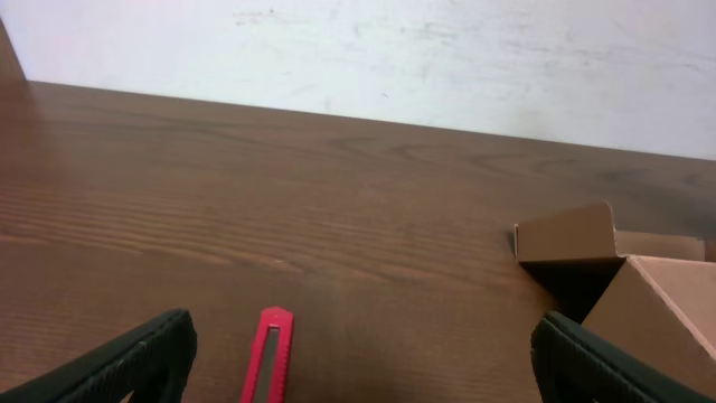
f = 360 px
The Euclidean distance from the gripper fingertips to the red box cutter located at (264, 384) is 7 in.
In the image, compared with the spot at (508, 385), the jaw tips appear higher.
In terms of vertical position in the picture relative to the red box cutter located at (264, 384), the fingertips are further up.
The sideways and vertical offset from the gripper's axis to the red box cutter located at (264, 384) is 2 in left and 5 in down.
